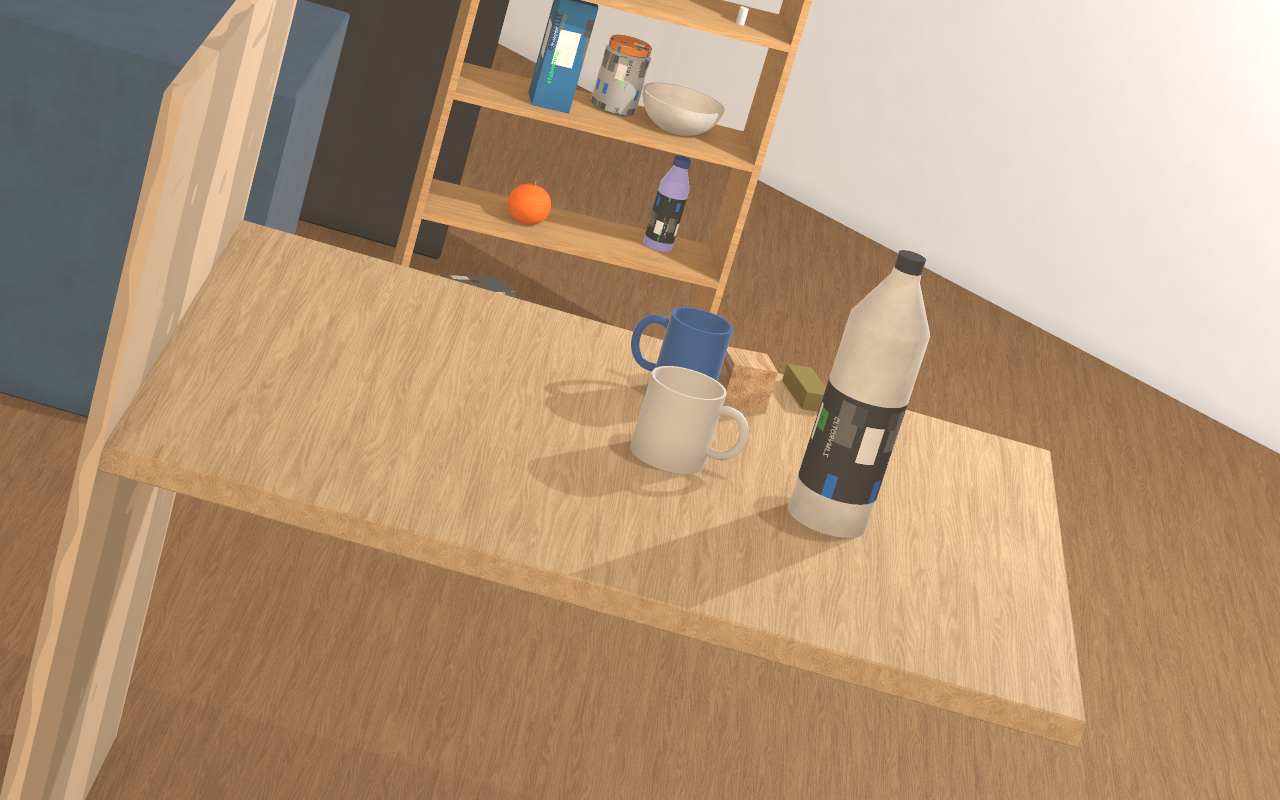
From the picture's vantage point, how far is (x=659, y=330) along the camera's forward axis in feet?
20.053

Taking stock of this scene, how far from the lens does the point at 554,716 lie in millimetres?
4554

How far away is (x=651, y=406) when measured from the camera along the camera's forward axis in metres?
3.539

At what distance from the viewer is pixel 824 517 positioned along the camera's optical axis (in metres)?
3.501

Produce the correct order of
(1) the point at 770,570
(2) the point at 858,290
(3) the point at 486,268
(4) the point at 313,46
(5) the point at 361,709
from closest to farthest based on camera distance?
(1) the point at 770,570 → (5) the point at 361,709 → (4) the point at 313,46 → (3) the point at 486,268 → (2) the point at 858,290

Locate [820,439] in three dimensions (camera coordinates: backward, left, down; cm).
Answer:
(-348.8, -19.2, 4.2)

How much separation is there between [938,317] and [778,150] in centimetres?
68.8

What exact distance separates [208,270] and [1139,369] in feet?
10.758

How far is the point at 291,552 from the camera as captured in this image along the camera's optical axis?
480.5cm

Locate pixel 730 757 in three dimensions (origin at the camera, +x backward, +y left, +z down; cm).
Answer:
(-458.7, -12.6, 49.9)

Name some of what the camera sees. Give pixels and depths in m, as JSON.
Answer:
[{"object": "bottle", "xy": [864, 405], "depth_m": 3.453}]

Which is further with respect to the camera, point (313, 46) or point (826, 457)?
point (313, 46)

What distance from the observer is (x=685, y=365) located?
3710mm

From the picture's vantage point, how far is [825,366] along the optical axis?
618.1 cm

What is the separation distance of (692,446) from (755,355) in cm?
28.9

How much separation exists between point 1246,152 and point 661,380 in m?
3.088

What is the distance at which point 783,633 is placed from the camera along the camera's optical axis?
324.2 centimetres

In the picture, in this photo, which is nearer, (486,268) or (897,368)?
(897,368)
